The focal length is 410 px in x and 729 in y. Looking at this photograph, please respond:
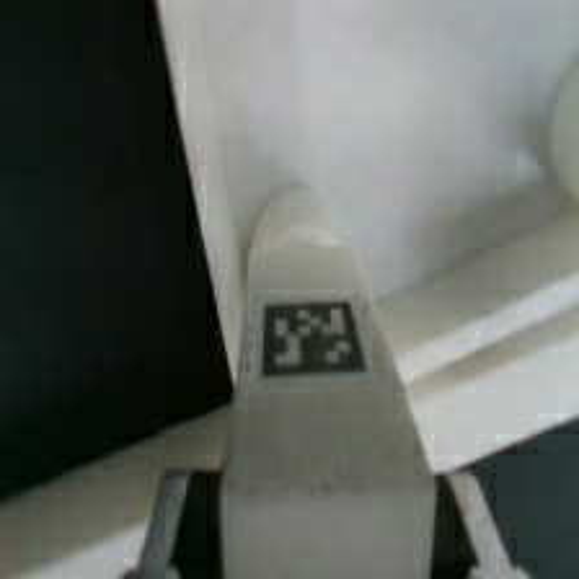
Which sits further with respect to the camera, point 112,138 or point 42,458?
point 42,458

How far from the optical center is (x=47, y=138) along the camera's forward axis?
135 mm

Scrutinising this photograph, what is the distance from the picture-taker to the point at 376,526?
6.4cm

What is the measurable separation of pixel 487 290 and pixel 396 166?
0.134 ft

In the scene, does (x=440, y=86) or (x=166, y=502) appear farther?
(x=440, y=86)

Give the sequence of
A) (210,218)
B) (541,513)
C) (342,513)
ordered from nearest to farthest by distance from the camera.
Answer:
(342,513) < (210,218) < (541,513)

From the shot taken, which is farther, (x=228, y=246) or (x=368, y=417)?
(x=228, y=246)

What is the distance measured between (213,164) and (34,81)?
0.06 meters

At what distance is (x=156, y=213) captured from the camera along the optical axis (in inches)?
5.67

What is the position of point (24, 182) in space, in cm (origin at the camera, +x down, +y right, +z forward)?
(-1.9, -9.0, 13.7)

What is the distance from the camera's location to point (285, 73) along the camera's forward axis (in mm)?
139

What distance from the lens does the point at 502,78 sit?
0.15 m

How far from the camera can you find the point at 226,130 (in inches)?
5.54

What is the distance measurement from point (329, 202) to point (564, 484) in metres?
0.14

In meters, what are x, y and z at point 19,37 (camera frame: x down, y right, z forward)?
(-0.044, -0.086, 0.128)

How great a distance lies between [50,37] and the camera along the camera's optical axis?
0.13 m

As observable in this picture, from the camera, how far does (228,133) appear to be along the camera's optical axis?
5.55 inches

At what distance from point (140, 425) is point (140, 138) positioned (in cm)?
6.4

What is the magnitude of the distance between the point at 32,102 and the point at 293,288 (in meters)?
0.10

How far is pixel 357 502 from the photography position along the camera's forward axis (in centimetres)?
6.3

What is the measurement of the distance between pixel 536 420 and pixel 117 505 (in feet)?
0.49

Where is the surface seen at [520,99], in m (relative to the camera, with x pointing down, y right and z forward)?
(-0.038, 0.083, 0.149)

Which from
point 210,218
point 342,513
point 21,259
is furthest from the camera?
point 21,259
